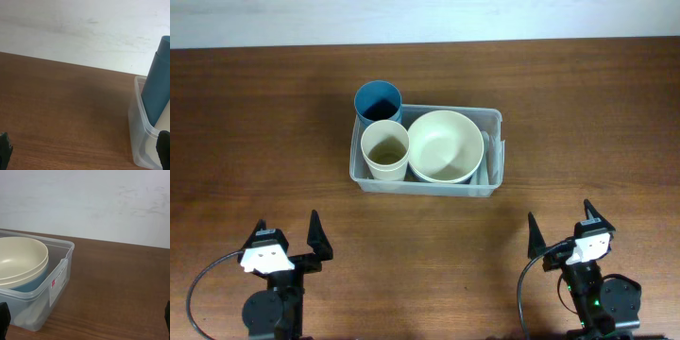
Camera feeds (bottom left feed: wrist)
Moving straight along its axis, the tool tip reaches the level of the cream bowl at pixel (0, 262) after 259 millimeters.
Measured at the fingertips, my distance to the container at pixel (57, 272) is 180 millimeters.
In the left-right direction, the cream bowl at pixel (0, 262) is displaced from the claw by 207 millimeters to the left.
